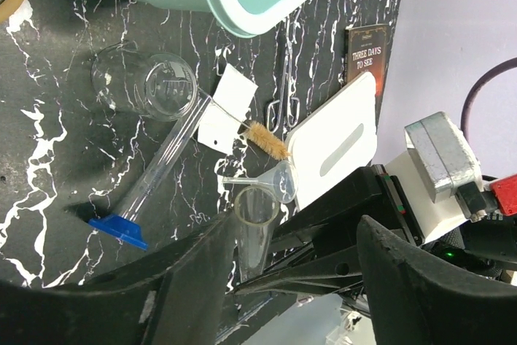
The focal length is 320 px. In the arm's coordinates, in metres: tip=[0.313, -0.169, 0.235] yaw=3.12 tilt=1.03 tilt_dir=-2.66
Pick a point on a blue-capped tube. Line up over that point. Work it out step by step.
Blue-capped tube: at (166, 159)
Spot straight below the gripper: (78, 129)
Error right in the image ≈ 0.071 m
Error up in the image ≈ -0.050 m
Image right, in the arm's axes = (cos(yaw), sin(yaw)) = (cos(3.12), sin(3.12)) = (-1.000, 0.022)
Image up, in the arm's axes = (-sin(yaw), cos(yaw)) = (-0.022, -1.000)
Move = error right · image right + error up · image up = 0.071 · (-1.000, 0.022) + (-0.050) · (-0.022, -1.000) = (-0.070, 0.052) m
New position = tip + move = (0.313, -0.169) + (-0.070, 0.052) = (0.243, -0.117) m
Length of the move = √((-0.070)² + 0.052²) = 0.087 m
Lined up before the move (within 0.02 m)? 0.087 ≥ 0.02, so no
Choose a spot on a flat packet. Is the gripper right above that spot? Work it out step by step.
Flat packet: at (227, 107)
Spot straight below the gripper: (78, 129)
Error right in the image ≈ 0.162 m
Error up in the image ≈ -0.014 m, ignoring height (the point only appears above the landing spot because of the viewpoint)
Image right, in the arm's axes = (cos(yaw), sin(yaw)) = (cos(3.12), sin(3.12)) = (-1.000, 0.022)
Image up, in the arm's axes = (-sin(yaw), cos(yaw)) = (-0.022, -1.000)
Move = error right · image right + error up · image up = 0.162 · (-1.000, 0.022) + (-0.014) · (-0.022, -1.000) = (-0.162, 0.018) m
New position = tip + move = (0.313, -0.169) + (-0.162, 0.018) = (0.151, -0.151) m
Length of the move = √((-0.162)² + 0.018²) = 0.163 m
Lined up (within 0.02 m)? 0.163 ≥ 0.02, so no
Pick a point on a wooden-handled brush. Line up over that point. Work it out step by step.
Wooden-handled brush: at (267, 139)
Spot straight below the gripper: (78, 129)
Error right in the image ≈ 0.217 m
Error up in the image ≈ -0.068 m
Image right, in the arm's axes = (cos(yaw), sin(yaw)) = (cos(3.12), sin(3.12)) = (-1.000, 0.022)
Image up, in the arm's axes = (-sin(yaw), cos(yaw)) = (-0.022, -1.000)
Move = error right · image right + error up · image up = 0.217 · (-1.000, 0.022) + (-0.068) · (-0.022, -1.000) = (-0.216, 0.073) m
New position = tip + move = (0.313, -0.169) + (-0.216, 0.073) = (0.097, -0.096) m
Length of the move = √((-0.216)² + 0.073²) = 0.228 m
Lined up before the move (within 0.02 m)? 0.228 ≥ 0.02, so no
